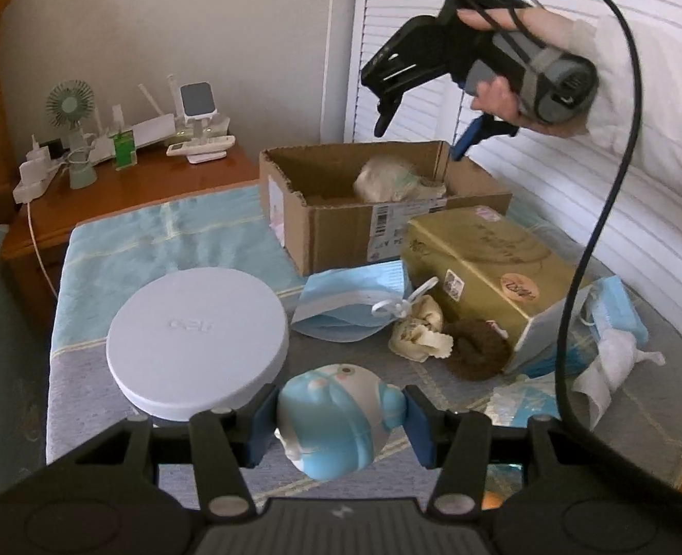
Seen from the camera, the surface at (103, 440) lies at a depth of 73 mm.
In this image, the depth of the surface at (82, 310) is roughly 278 mm.
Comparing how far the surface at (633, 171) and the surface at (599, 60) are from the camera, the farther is the surface at (633, 171).
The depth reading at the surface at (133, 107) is 760 mm.
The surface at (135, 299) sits 196 mm from the camera.
